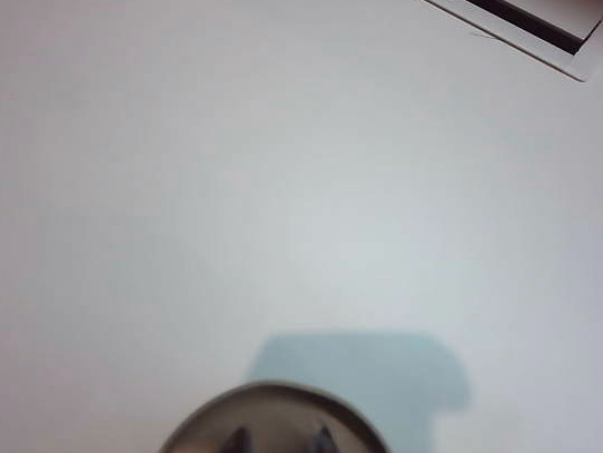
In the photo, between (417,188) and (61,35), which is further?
(61,35)

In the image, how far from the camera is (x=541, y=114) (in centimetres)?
25.8

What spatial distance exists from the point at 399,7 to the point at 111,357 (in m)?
0.243

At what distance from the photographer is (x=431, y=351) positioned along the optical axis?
204 millimetres

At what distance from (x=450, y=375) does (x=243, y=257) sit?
101mm

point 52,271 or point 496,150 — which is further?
point 496,150

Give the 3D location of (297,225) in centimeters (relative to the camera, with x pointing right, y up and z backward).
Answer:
(-0.2, 0.1, -23.4)

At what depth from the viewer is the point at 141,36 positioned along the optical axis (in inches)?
11.55

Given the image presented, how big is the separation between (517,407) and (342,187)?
12.1 cm

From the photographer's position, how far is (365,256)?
225 mm

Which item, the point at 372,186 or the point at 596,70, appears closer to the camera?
the point at 372,186

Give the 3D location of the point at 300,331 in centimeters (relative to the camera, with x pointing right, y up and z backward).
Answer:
(0.0, -4.4, -21.0)

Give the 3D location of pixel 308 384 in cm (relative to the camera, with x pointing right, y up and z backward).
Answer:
(0.3, -6.3, -20.0)

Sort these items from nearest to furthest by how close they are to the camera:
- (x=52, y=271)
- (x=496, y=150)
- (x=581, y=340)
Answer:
1. (x=581, y=340)
2. (x=52, y=271)
3. (x=496, y=150)

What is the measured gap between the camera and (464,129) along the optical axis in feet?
0.838

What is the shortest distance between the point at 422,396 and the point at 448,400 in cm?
1.0

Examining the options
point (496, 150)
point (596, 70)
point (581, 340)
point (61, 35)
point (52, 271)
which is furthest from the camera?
point (61, 35)

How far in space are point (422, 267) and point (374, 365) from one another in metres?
0.049

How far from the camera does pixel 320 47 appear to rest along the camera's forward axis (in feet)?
0.936

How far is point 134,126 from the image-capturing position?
0.263 meters

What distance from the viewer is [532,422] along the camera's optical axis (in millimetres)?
190

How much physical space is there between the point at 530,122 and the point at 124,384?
0.742 feet

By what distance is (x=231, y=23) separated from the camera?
296 millimetres
